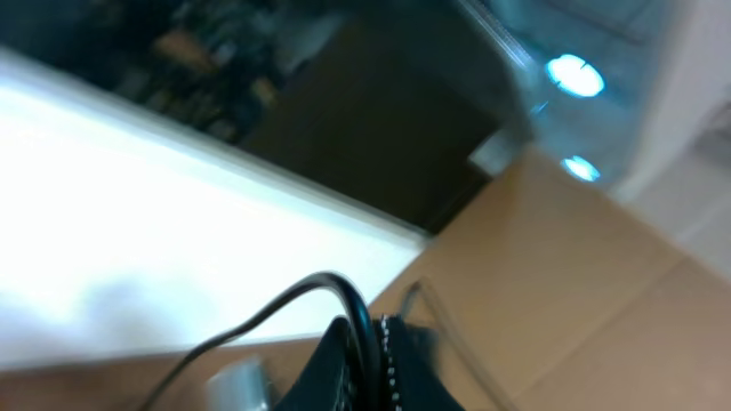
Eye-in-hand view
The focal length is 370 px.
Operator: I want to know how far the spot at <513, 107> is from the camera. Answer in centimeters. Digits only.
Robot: 91.0
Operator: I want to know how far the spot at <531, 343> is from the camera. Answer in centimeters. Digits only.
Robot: 86.1
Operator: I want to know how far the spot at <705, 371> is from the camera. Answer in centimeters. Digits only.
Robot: 71.0
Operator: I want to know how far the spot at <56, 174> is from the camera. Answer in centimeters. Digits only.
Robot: 35.5
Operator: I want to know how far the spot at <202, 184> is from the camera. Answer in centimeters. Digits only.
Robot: 46.9
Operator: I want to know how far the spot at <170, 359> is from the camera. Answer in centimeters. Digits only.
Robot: 65.4
